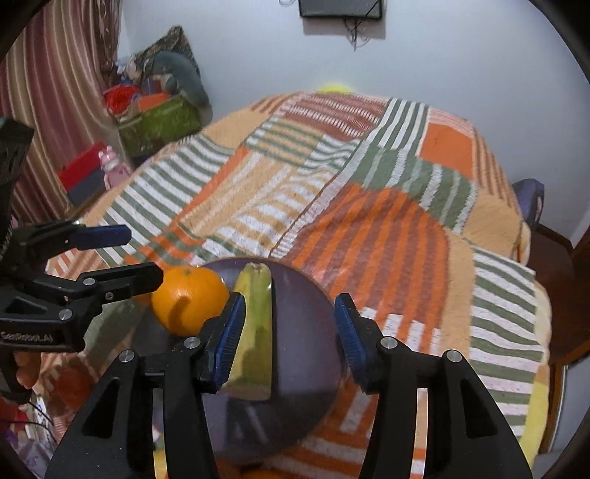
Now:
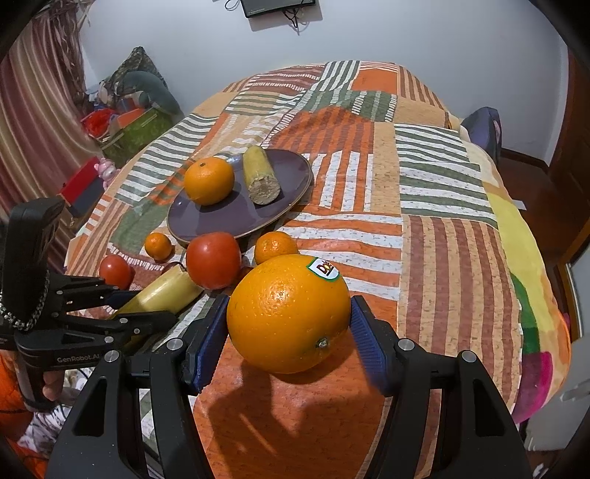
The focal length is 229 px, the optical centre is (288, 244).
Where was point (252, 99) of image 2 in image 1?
[285, 133]
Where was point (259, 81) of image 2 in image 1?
[299, 106]
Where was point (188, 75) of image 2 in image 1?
[224, 68]
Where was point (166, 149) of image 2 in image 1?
[157, 186]
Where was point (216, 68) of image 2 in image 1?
[256, 67]
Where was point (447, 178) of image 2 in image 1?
[505, 381]
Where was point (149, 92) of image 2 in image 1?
[179, 77]
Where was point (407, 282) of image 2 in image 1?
out of view
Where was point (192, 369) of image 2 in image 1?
on the gripper
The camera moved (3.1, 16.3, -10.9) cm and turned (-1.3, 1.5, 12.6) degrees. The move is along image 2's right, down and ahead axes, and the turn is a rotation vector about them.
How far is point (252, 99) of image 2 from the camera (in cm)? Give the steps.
Match in image 1: (285, 133)
Lens distortion: too large to triangulate
Estimated depth ≈ 49.0 cm
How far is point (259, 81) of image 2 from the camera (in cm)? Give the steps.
Match in image 1: (299, 106)
Lens distortion: too large to triangulate
Estimated depth ≈ 51.9 cm
